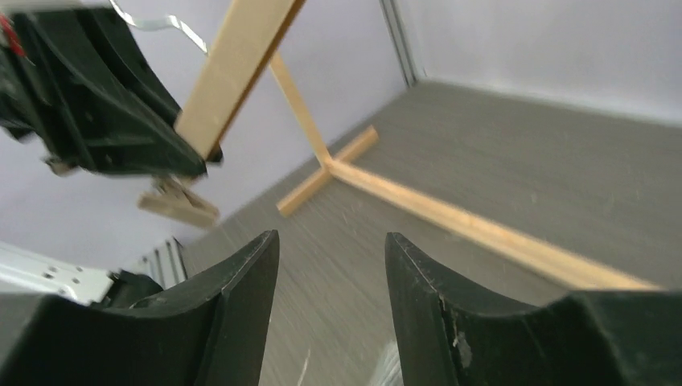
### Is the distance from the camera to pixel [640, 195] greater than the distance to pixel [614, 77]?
no

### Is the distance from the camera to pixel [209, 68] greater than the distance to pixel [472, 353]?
yes

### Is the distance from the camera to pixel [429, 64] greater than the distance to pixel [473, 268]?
yes

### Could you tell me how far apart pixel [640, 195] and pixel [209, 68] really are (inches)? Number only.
19.8

